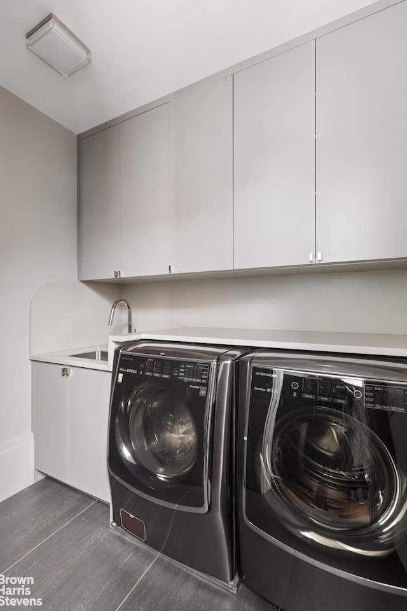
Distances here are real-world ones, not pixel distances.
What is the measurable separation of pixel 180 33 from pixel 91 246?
4.58 feet

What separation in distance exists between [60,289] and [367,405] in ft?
6.81

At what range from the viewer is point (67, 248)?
214 cm

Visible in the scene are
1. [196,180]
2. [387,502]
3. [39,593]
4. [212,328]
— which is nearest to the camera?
[387,502]

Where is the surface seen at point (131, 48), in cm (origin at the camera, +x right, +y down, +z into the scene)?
(-37, -134, 143)

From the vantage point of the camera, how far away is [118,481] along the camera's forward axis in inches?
53.2

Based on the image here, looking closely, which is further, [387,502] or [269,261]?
[269,261]

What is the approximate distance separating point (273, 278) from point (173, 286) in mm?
824

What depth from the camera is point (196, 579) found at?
1.19 meters

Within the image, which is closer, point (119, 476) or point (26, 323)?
point (119, 476)

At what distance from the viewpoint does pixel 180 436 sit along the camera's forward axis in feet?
4.15

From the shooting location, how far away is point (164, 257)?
1793 millimetres

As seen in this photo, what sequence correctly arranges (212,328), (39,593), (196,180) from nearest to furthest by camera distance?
(39,593)
(196,180)
(212,328)

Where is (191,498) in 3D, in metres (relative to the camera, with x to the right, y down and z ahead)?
(-0.05, 0.79, 1.12)

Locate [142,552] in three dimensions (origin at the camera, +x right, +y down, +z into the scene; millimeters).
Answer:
(-292, 1188, 1324)

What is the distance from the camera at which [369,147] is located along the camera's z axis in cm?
123

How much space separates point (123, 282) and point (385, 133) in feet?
6.65

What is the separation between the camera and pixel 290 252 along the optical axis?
55.8 inches

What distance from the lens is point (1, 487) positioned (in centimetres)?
168

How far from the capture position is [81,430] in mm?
1652

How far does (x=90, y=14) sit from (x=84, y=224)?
1208mm

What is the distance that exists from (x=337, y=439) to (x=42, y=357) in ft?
5.87

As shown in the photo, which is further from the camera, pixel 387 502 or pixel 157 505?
pixel 157 505
